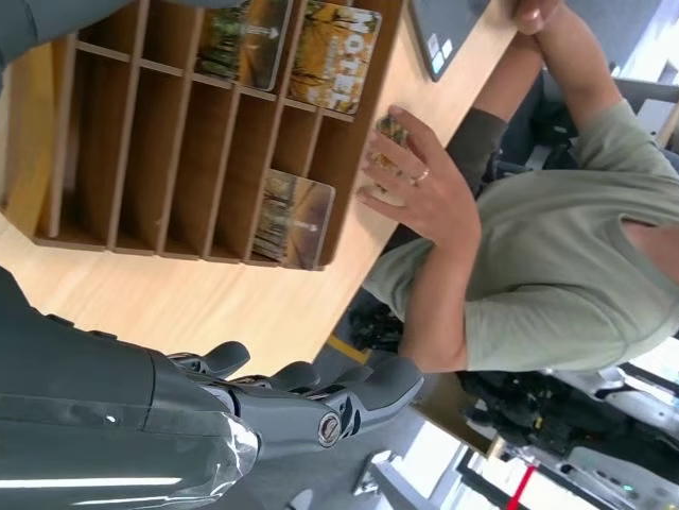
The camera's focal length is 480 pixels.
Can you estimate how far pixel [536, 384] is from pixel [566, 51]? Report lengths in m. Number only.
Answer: 0.802
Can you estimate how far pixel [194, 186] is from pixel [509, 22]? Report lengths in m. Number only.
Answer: 0.489
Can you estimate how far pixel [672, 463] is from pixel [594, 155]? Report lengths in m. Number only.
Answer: 0.735
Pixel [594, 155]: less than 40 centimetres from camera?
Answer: No.
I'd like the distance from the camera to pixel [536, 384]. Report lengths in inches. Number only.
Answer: 46.5
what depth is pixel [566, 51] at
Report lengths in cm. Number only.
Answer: 65.7
